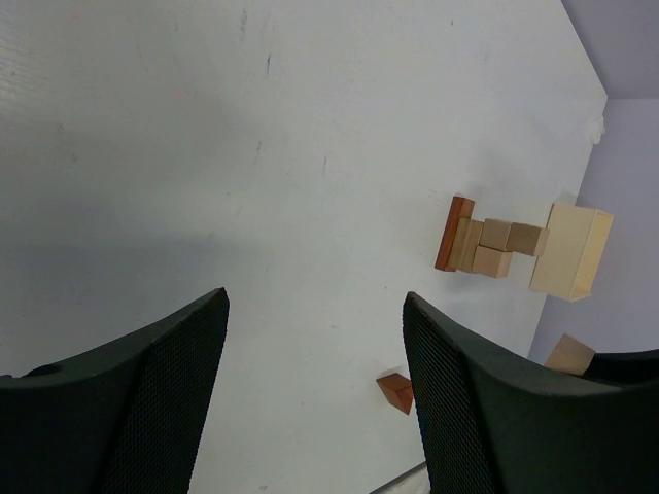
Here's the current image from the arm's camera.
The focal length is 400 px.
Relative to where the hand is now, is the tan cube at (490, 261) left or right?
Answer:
Right
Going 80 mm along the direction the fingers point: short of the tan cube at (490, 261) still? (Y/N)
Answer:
Y
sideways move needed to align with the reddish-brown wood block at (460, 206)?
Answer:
156 mm right
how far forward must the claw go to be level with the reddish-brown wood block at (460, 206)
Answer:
256 mm
